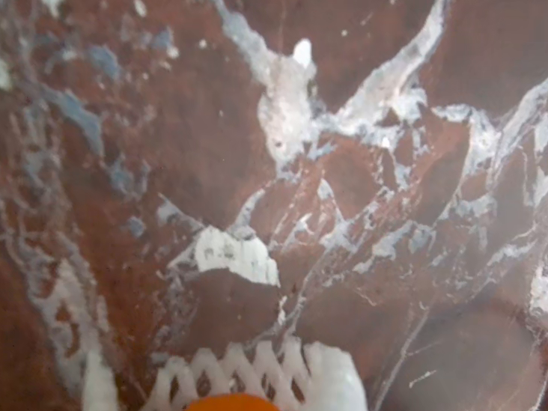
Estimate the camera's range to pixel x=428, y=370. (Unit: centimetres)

Approximately 18 cm.

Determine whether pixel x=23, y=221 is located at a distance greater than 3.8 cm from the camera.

yep

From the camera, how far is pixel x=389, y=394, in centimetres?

Somewhere near 17 cm.

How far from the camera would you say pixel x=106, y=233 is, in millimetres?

The camera is 88 mm from pixel x=106, y=233.

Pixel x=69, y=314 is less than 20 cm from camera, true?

yep

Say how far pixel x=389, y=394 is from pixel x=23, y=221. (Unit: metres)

~0.13 m

